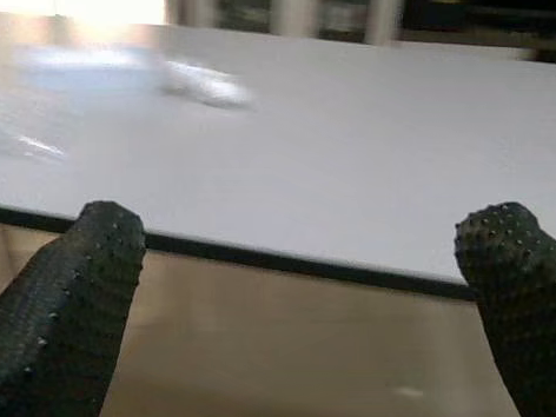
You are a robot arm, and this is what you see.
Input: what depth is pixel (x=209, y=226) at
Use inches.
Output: That's 12.0 in.
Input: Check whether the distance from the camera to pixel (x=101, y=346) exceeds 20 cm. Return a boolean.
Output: False
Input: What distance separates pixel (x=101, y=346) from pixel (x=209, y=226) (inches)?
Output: They're about 8.8 in apart.
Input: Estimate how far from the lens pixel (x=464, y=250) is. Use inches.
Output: 3.9 in.
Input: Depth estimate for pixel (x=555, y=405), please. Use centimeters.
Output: Somewhere near 7.4 cm.
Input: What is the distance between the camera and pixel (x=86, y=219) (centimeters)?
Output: Estimated at 8.3 cm.
